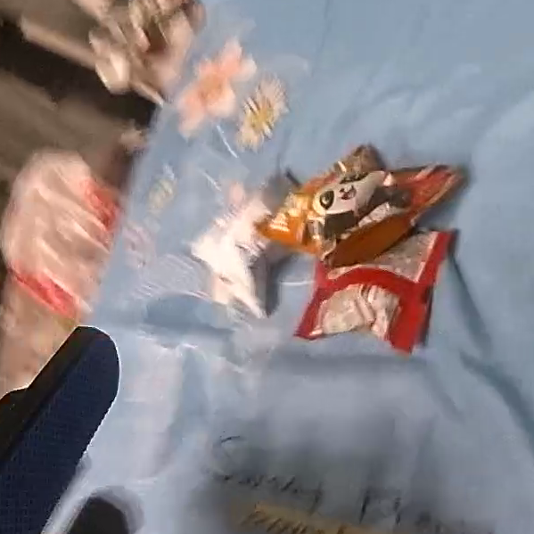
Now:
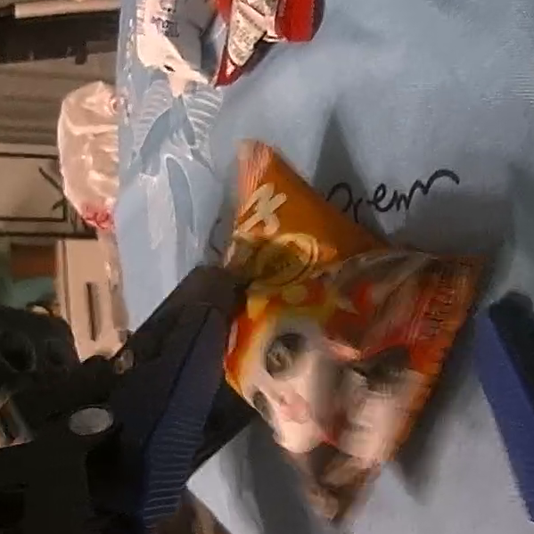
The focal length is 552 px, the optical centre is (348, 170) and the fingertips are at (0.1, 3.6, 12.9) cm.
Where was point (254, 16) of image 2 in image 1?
[365, 311]
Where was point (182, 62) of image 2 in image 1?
[245, 287]
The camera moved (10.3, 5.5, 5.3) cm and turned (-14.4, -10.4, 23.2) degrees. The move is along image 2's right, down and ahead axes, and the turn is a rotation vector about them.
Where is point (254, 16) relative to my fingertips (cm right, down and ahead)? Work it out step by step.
Same point in image 1: (365, 311)
Lens distortion: small
Corrected for the turn = (365, 311) rotated by (14.4, 10.4, -23.2) degrees = (490, 136)
Shift in x = 490 - 254 = 236 px
Pixels from centre = 490 - 348 = 142 px
Depth = (focal length * move right - pixels from centre * move ahead) / shift = (552 * 10.3 - 142 * 5.3) / 236 = (5685.6 - 752.6) / 236 = 4933 / 236 = 20.9 cm
Right of the camera ≈ -3.7 cm
Down from the camera ≈ -6.1 cm
Offset = (right, down, depth) - fingertips = (-3.7, -6.1, 20.9) - (0.1, 3.6, 12.9) = (-3.8, -9.7, 8.0) cm
Would closing now pinch that exact spot? no
